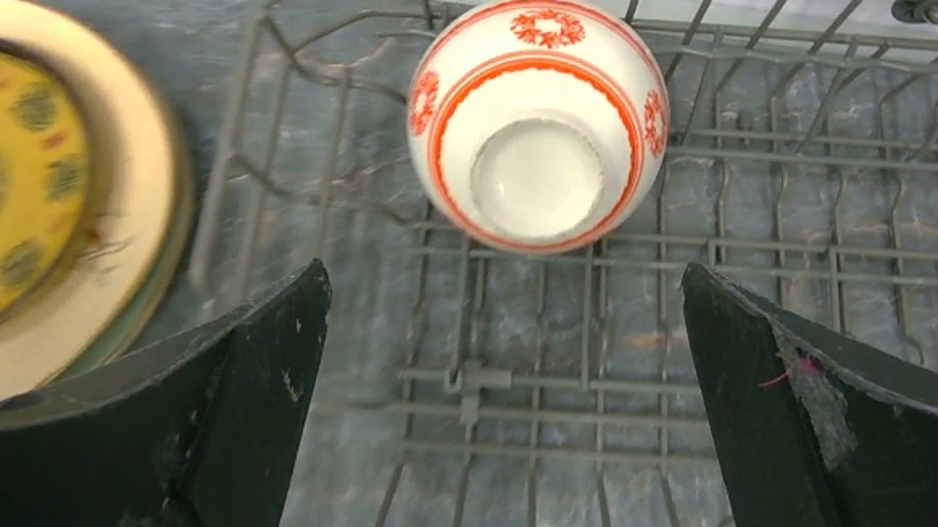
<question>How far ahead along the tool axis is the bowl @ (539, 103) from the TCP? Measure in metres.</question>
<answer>0.088</answer>
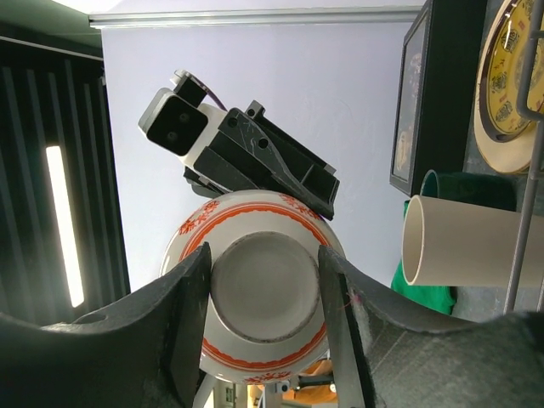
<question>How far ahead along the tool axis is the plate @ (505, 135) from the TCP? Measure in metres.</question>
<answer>0.200</answer>
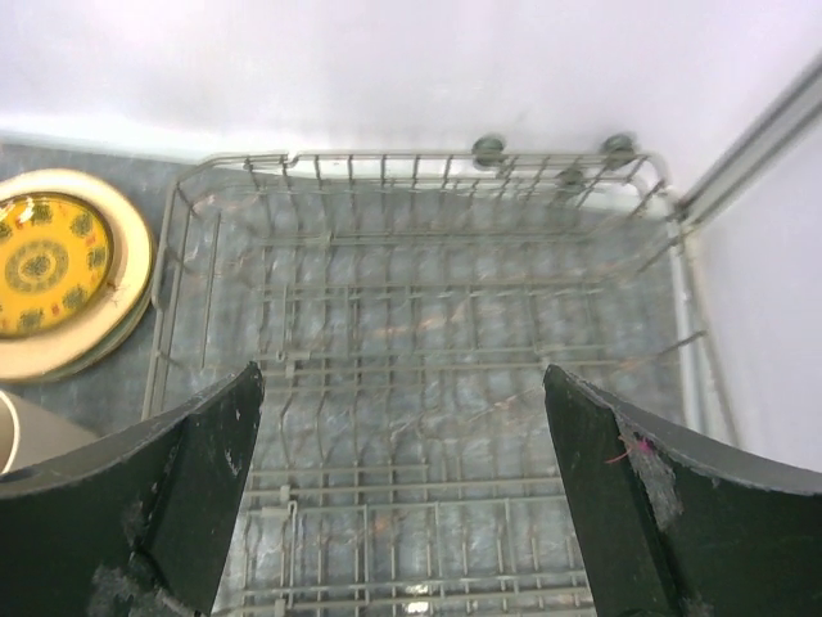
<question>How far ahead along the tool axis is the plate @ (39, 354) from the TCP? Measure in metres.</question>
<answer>0.166</answer>
